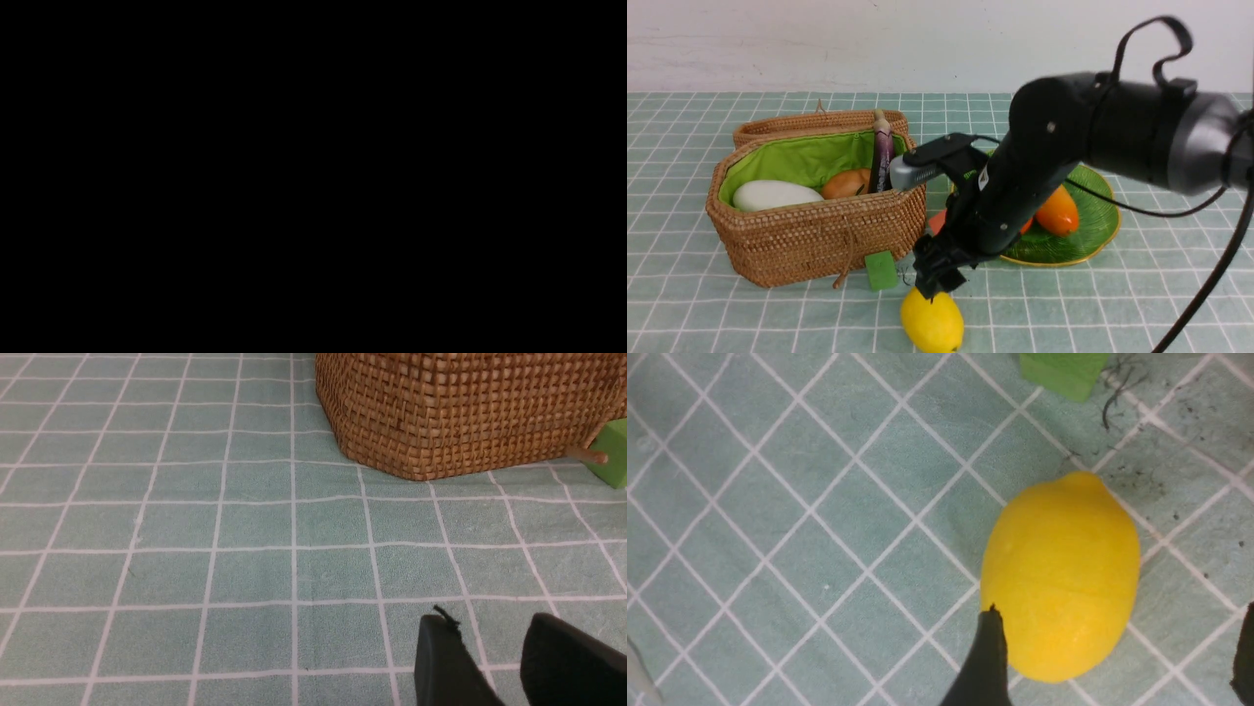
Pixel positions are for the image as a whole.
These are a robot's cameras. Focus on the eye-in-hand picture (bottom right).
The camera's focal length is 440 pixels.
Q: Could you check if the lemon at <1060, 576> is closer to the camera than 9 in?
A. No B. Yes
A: B. Yes
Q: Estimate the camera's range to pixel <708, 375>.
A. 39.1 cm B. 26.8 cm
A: B. 26.8 cm
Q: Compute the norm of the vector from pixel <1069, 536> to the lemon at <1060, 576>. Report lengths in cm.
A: 1.5 cm.
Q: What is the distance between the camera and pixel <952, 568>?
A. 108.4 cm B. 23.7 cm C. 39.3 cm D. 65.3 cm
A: B. 23.7 cm
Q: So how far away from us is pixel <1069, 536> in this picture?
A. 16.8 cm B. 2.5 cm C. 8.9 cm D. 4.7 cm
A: A. 16.8 cm
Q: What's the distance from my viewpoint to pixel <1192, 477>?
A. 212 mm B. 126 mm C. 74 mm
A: A. 212 mm
